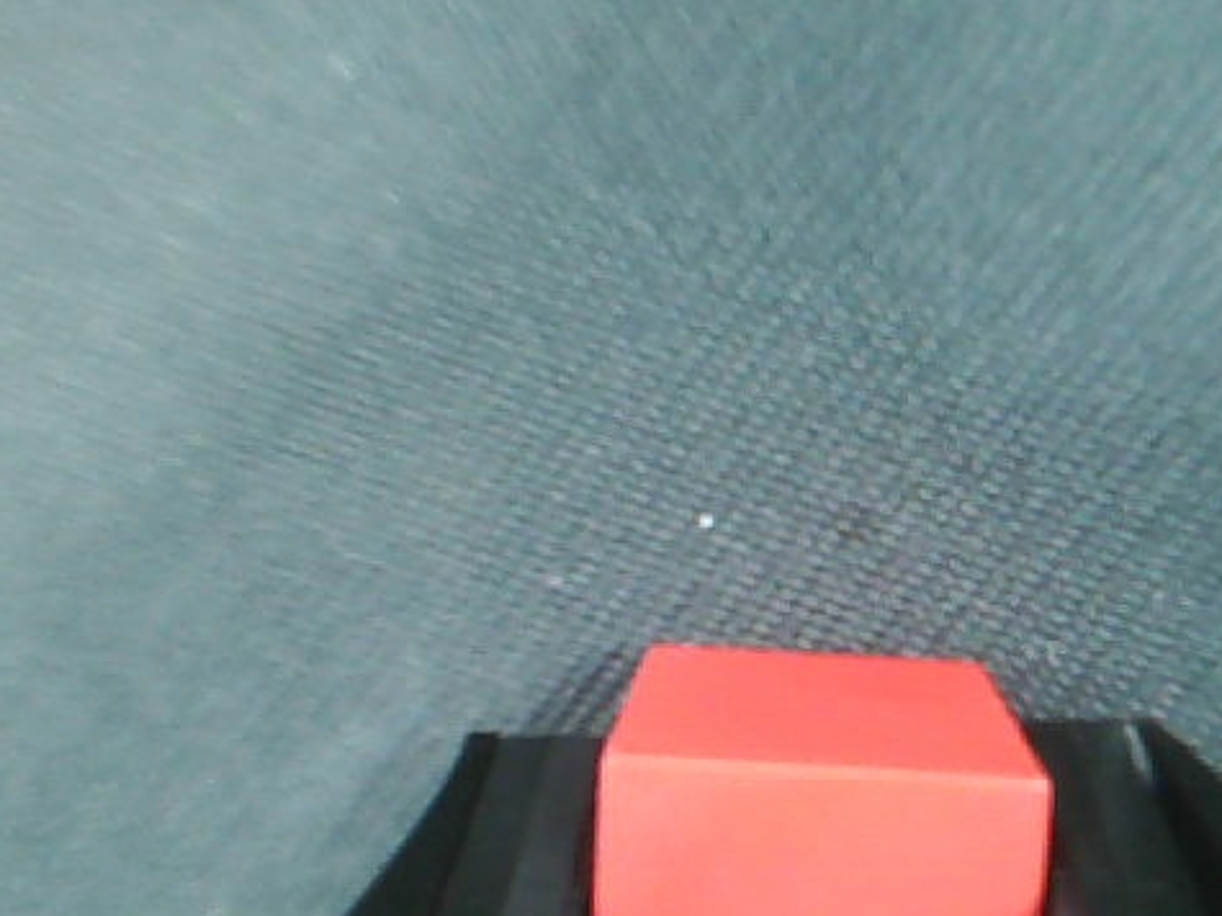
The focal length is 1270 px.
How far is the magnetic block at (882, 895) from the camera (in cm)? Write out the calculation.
Physical span ≈ 3.4 cm
Opposite edges: (596, 886), (1041, 900)
Apparent span = √((1041 − 596)² + (900 − 886)²) = 445 px
Distance from the camera = focal length × physical span ÷ apparent span = 1270 × 3.4 ÷ 445 = 9.7 cm
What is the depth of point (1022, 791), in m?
0.097
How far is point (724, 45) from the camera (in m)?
0.124
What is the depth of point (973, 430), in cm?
12.6
